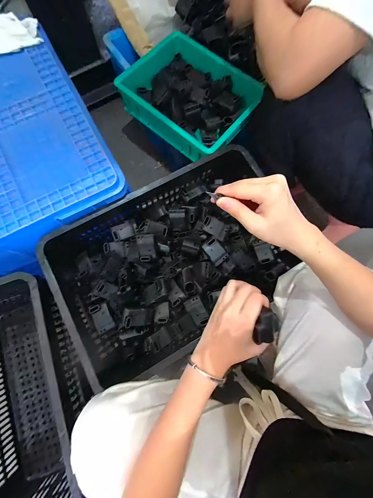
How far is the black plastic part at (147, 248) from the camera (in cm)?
49.2
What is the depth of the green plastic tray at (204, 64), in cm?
56.3
